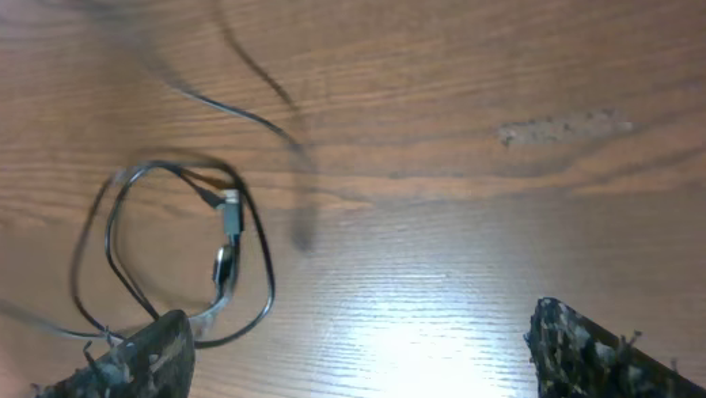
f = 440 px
Depth to pixel (697, 353), please.
Answer:
11.2 inches
Would you say pixel (22, 254) is behind pixel (459, 397), depth-wise, from the camera's view?
Answer:
yes
How far into the scene is pixel (566, 247), counting from the camera?
Answer:
12.0 inches
When you look at this picture and think about how far things are from the camera, which would you say is nearer, pixel (431, 357) or pixel (53, 374)?
Answer:
pixel (431, 357)
distance camera pixel (345, 238)
Answer:
14.2 inches
Estimate how far pixel (53, 374) lies from pixel (345, 238) in the physical scene.
Answer:
15.8 inches
Q: distance between pixel (697, 353) and pixel (431, 357)?
Answer:
6.8 inches
